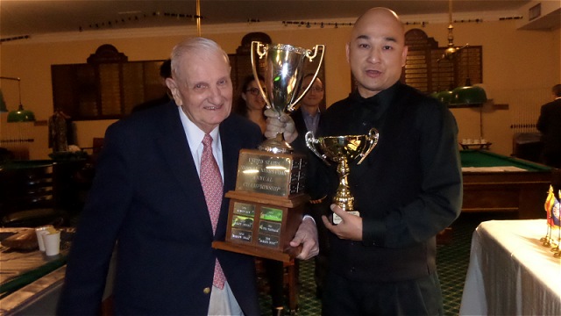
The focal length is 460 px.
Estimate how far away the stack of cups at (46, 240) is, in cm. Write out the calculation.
Opposite edges: (48, 225), (48, 256)
Actual size ≈ 13.7 cm
Size in the image = 256 - 225 = 31 px
Distance = focal length × actual size / size in the image = 460 × 13.7 / 31 = 203.3 cm
